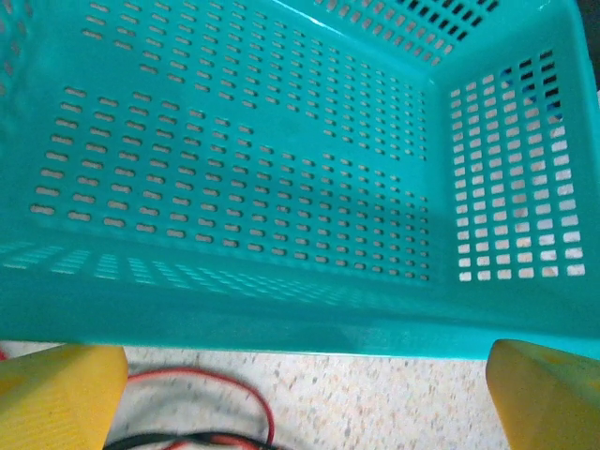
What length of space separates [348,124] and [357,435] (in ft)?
0.678

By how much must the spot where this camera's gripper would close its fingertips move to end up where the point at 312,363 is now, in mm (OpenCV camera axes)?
(6, 49, 126)

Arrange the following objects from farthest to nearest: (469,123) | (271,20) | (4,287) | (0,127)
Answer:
(469,123)
(271,20)
(0,127)
(4,287)

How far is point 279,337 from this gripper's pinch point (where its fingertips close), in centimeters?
0.8

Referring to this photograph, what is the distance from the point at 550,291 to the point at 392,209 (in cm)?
11.0

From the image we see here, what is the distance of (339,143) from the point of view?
0.256 m

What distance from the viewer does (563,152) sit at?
0.240 m

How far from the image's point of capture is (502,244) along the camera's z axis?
247 millimetres

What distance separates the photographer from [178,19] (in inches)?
8.51

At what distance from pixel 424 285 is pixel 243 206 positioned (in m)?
0.148

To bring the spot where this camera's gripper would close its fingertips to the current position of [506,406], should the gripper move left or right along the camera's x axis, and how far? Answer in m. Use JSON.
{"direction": "right", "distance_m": 0.048}

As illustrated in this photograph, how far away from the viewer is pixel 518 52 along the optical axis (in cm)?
28.3

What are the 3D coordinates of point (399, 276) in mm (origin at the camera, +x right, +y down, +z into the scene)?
(71, 37, 259)

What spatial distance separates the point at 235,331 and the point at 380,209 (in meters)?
0.194

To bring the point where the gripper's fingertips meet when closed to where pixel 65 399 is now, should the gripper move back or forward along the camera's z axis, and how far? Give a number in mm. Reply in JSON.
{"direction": "back", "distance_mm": 21}

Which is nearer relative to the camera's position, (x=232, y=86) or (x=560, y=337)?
(x=560, y=337)

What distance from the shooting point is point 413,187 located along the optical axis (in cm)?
28.4

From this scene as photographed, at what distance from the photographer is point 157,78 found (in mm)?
202

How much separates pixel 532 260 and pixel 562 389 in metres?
0.190

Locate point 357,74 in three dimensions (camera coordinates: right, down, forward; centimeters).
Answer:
(4.5, -11.6, 28.2)

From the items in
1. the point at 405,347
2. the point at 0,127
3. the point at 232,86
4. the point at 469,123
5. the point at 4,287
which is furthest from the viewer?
the point at 469,123

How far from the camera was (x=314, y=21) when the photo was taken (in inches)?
10.69

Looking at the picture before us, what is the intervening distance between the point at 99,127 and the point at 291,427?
0.191m

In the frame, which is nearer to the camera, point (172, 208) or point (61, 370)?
point (61, 370)

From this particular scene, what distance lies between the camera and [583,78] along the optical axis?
0.246 m

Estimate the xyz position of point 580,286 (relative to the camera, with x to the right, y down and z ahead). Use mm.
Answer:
(164, 36, 210)

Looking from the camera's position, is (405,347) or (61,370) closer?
(61,370)
